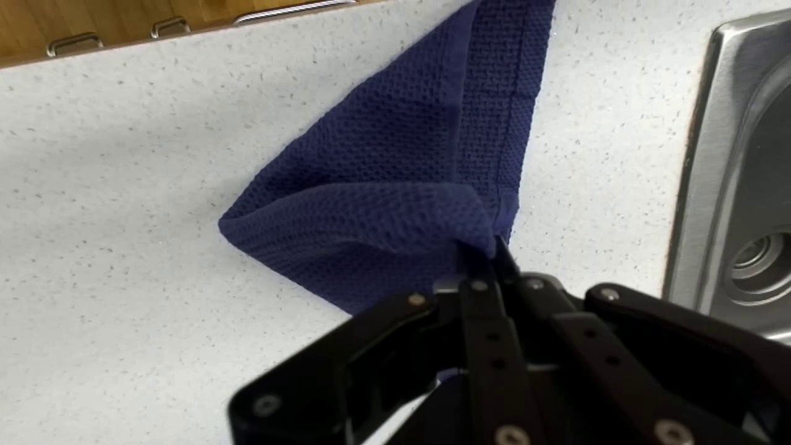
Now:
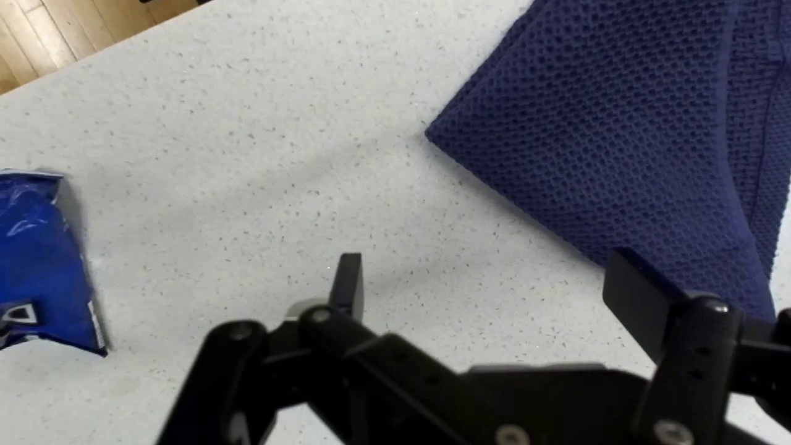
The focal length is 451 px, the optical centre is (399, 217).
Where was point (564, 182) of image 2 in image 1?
[327, 271]
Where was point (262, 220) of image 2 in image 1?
[52, 267]
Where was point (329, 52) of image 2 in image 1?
[120, 135]
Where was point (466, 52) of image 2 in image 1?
[252, 155]
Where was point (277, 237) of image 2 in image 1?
[69, 283]
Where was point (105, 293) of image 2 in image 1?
out of view
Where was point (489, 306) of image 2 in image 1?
[273, 350]
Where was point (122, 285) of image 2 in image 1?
out of view
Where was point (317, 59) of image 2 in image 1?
[107, 139]
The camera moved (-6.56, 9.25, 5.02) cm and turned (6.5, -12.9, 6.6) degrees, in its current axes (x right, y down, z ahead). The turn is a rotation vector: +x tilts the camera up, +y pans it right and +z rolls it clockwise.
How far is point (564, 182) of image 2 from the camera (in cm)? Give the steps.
In image 1: (327, 271)
Lens distortion: small
With the camera's turn undone = (327, 271) rotated by (-6.5, 12.9, -6.6) degrees = (438, 325)
Disparity in y = 325 − 182 = 143 px
Pixels from centre = 325 − 217 = 108 px
Depth = (focal length × move down − pixels from centre × move ahead) / disparity = (451 × 9.25 − 108 × 5.02) / 143 = (4171.75 − 542.16) / 143 = 3629.59 / 143 = 25.4 cm
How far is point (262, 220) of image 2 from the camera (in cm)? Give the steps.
In image 1: (52, 267)
Lens distortion: small
With the camera's turn undone = (52, 267) rotated by (-6.5, 12.9, -6.6) degrees = (196, 340)
Disparity in y = 340 − 220 = 120 px
Pixels from centre = 340 − 217 = 123 px
Depth = (focal length × move down − pixels from centre × move ahead) / disparity = (451 × 9.25 − 123 × 5.02) / 120 = (4171.75 − 617.46) / 120 = 3554.29 / 120 = 29.6 cm
